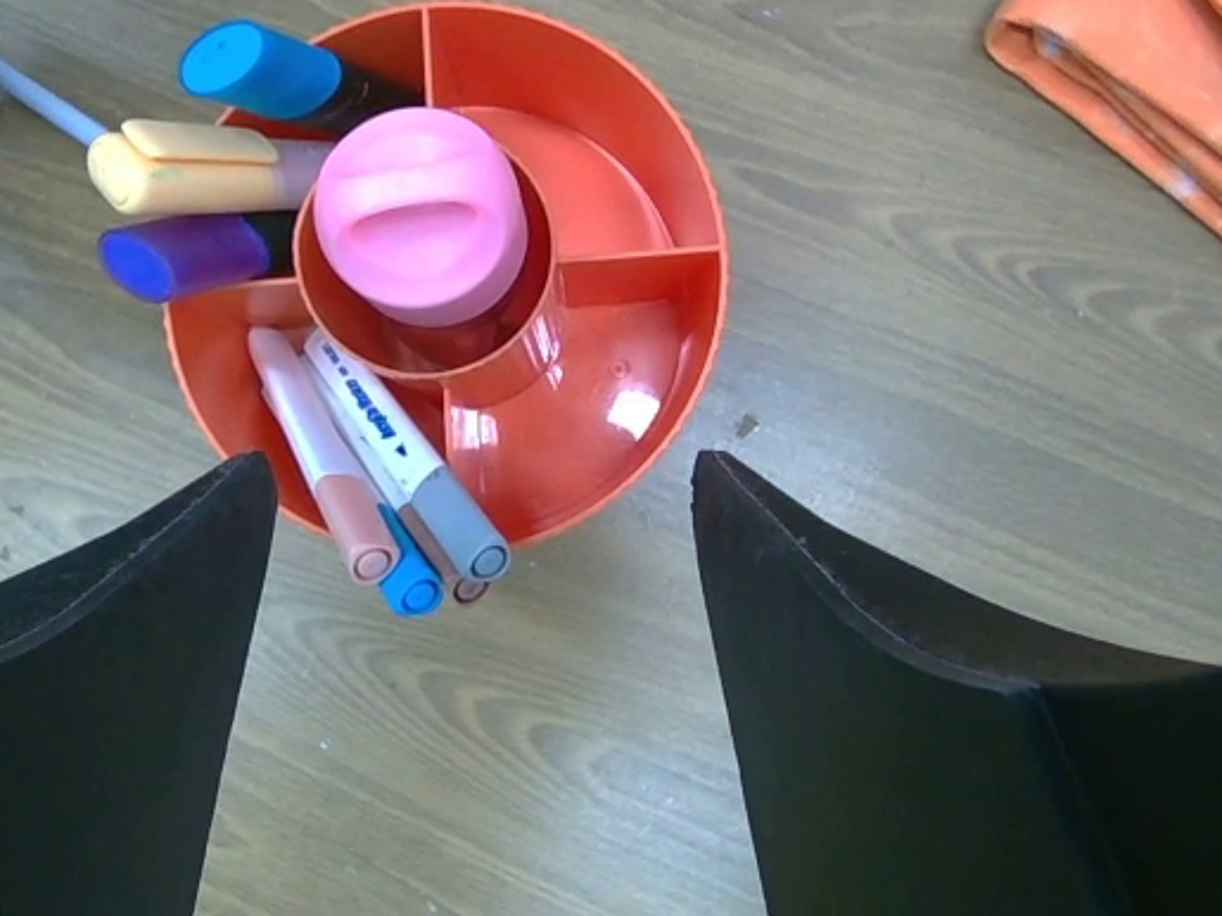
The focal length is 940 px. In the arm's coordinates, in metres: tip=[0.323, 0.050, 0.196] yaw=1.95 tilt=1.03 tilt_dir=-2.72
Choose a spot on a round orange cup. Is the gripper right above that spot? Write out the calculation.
Round orange cup: at (549, 406)
Going straight down, the gripper lands at: (532, 488)
Error right in the image ≈ 0.006 m
Error up in the image ≈ 0.028 m
Image right, in the arm's axes = (cos(yaw), sin(yaw)) = (cos(1.95), sin(1.95)) = (-0.370, 0.929)
Image up, in the arm's axes = (-sin(yaw), cos(yaw)) = (-0.929, -0.370)
Move = error right * image right + error up * image up = 0.006 * (-0.370, 0.929) + 0.028 * (-0.929, -0.370) = (-0.028, -0.005) m
New position = tip + move = (0.323, 0.050) + (-0.028, -0.005) = (0.295, 0.045) m
Length of the move = sqrt((-0.028)^2 + (-0.005)^2) = 0.028 m
Lined up (within 0.02 m)? 0.028 >= 0.02, so no
